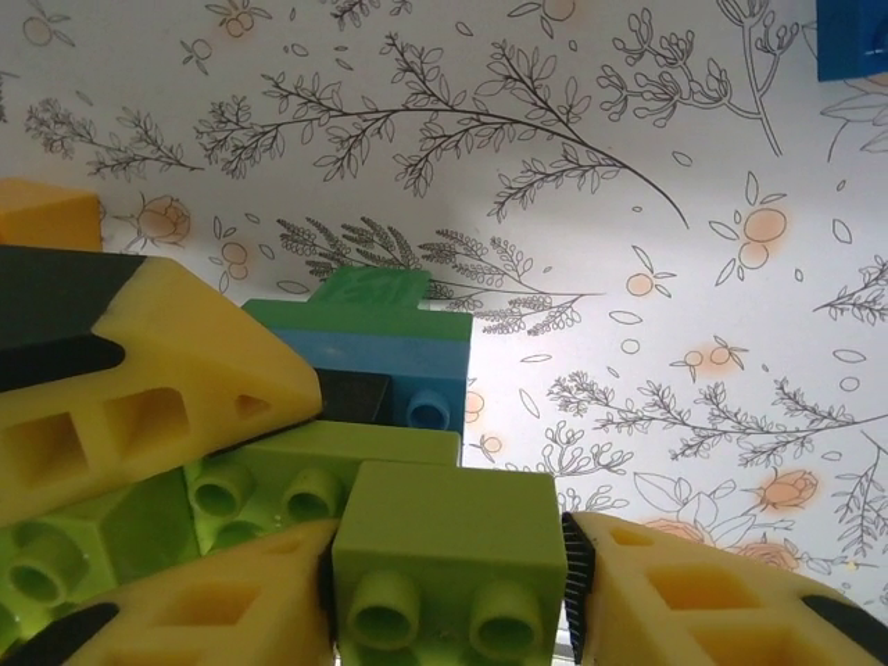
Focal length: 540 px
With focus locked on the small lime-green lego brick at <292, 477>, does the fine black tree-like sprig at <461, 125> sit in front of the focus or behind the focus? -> Behind the focus
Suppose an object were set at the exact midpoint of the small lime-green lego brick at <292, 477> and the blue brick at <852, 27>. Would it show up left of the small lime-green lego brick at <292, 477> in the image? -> No
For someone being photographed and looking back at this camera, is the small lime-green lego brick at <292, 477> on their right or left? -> Right
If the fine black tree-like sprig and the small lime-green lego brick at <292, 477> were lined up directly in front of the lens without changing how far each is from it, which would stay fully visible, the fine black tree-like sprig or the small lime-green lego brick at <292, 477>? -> The small lime-green lego brick
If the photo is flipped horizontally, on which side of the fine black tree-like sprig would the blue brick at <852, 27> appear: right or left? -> Left
